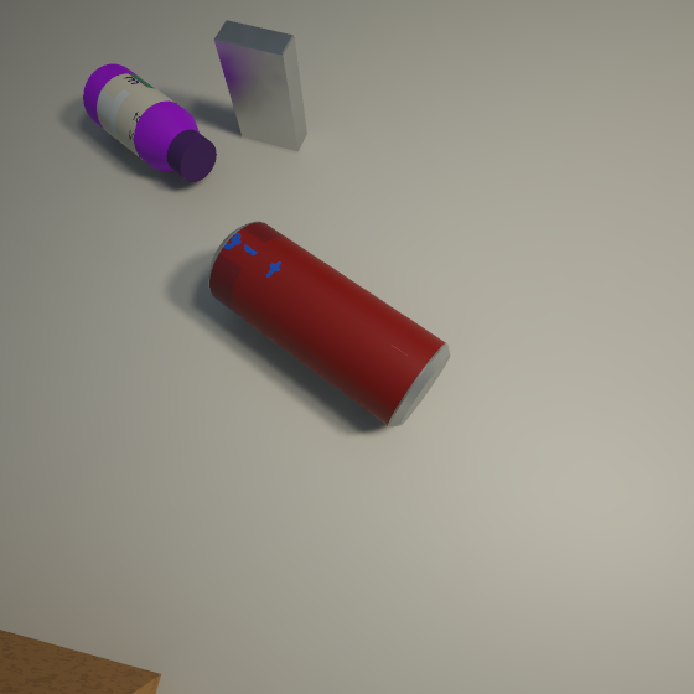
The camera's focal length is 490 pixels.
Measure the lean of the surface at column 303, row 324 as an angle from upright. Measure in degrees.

54 degrees.

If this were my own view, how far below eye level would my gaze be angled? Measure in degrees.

68 degrees.

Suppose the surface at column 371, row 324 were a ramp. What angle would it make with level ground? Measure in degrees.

8 degrees.

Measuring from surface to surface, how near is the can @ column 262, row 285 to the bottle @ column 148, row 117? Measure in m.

0.075 metres.

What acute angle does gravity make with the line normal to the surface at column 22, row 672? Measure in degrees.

90 degrees.

